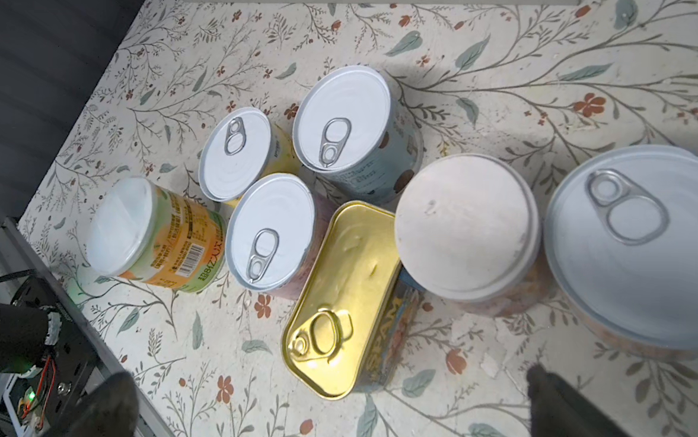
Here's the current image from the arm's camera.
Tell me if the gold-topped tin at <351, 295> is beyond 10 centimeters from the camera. yes
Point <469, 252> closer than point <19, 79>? yes
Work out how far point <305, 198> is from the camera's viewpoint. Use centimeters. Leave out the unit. 25.7
